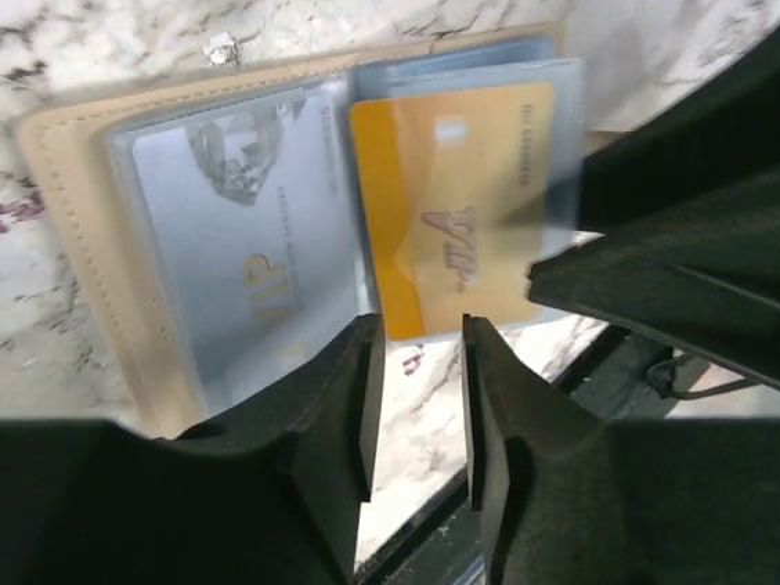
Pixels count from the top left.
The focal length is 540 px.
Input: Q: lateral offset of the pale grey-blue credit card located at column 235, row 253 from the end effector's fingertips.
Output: Looks like 4.6 cm left.
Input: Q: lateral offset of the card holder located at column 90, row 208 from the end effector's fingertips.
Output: Looks like 6.8 cm left.
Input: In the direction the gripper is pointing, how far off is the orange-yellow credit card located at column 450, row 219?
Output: I'd say 3.2 cm.
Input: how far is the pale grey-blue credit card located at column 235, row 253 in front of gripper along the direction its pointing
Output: Approximately 0.6 cm.
